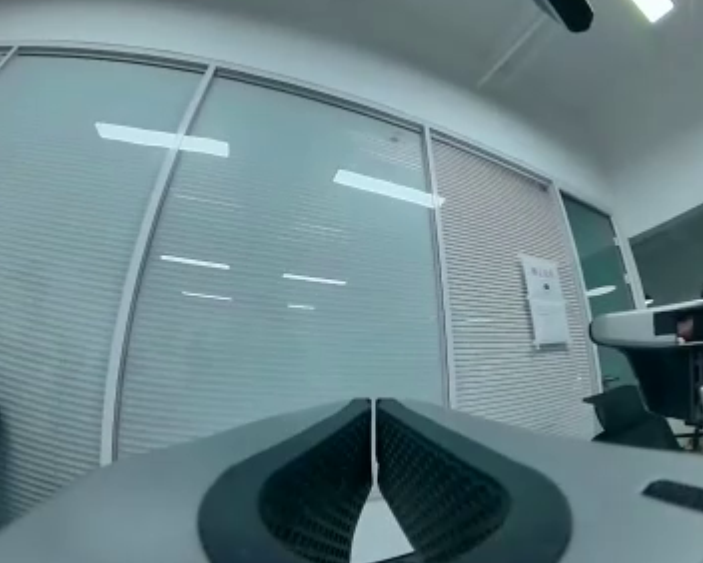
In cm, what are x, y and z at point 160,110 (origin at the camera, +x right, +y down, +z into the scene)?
(-76.4, -65.5, 98.2)

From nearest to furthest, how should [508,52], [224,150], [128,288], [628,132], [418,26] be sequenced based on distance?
[128,288], [224,150], [508,52], [418,26], [628,132]

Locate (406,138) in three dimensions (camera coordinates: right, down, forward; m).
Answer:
(0.273, -0.724, 1.406)

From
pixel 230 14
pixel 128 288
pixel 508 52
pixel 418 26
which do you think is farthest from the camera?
pixel 418 26

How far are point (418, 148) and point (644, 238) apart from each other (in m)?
2.458

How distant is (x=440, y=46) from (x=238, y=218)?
213.1 cm

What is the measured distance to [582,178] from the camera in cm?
208.6

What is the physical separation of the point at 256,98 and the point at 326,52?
0.594 metres

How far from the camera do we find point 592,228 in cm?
192.8

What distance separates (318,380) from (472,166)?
1370 mm

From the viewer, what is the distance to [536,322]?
133.4 centimetres

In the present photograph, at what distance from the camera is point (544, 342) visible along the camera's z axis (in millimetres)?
1317

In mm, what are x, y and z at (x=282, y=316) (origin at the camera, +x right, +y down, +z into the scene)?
(-221, 113, 960)

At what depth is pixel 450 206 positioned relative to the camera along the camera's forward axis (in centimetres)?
136.4

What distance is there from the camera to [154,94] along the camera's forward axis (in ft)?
3.247

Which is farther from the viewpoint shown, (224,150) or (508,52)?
(508,52)

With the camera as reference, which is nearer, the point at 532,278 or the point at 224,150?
the point at 224,150

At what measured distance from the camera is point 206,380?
0.828 m

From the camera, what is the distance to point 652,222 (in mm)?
1901

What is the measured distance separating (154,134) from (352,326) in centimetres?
101.8

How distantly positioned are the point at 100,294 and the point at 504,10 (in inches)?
119.87

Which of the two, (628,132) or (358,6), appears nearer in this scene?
(358,6)

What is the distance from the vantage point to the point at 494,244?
1402mm
